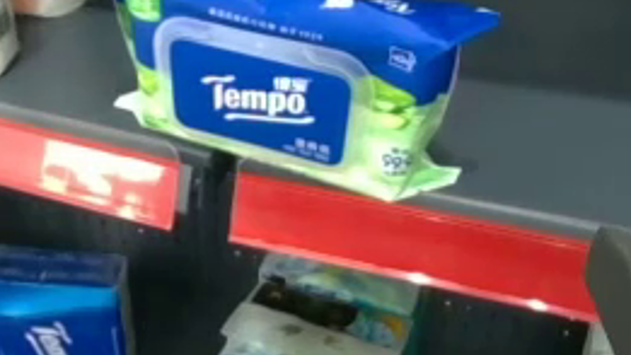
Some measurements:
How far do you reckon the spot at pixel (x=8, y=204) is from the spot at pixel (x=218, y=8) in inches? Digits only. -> 22.5
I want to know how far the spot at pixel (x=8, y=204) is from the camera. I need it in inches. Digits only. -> 33.3
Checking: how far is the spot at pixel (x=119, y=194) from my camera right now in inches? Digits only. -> 16.4
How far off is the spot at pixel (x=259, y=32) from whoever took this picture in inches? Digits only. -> 14.4
